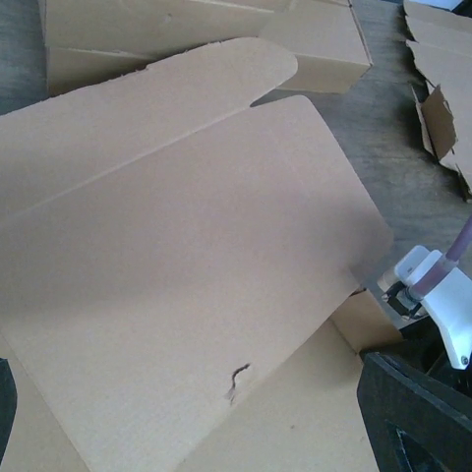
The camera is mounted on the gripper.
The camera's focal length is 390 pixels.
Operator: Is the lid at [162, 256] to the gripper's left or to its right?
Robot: Left for the lid at [162, 256].
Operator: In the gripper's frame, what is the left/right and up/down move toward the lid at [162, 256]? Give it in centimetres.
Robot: The gripper should go 1.5 centimetres to the left and 4.4 centimetres down.
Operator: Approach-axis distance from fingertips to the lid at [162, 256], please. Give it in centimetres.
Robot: Approx. 15.1 centimetres.
